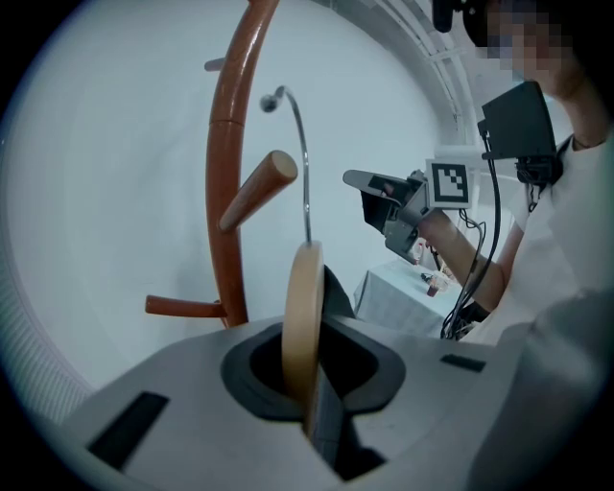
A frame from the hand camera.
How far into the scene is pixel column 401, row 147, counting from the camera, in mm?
732 mm.
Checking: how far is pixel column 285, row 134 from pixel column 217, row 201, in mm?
484 mm.
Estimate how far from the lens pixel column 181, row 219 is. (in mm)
359 mm.
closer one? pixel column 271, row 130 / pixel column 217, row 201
Pixel column 217, row 201.
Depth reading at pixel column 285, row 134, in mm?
446 mm.
